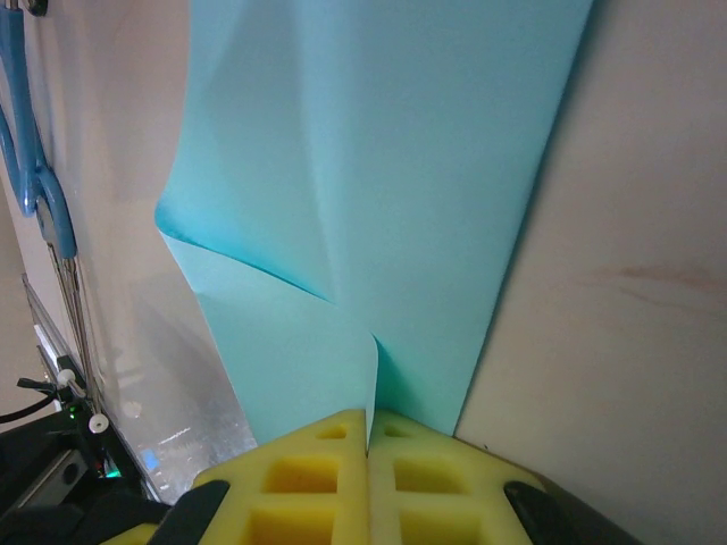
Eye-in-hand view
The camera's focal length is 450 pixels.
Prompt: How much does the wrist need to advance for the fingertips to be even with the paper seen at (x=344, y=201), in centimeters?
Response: 0.9

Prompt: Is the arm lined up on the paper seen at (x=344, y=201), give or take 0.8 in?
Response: No.

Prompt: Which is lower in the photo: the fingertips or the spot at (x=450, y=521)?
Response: The spot at (x=450, y=521).

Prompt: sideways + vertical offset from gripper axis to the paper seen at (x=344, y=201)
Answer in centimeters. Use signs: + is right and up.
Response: -0.4, 4.7

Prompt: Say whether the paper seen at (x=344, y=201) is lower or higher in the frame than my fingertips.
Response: Higher.

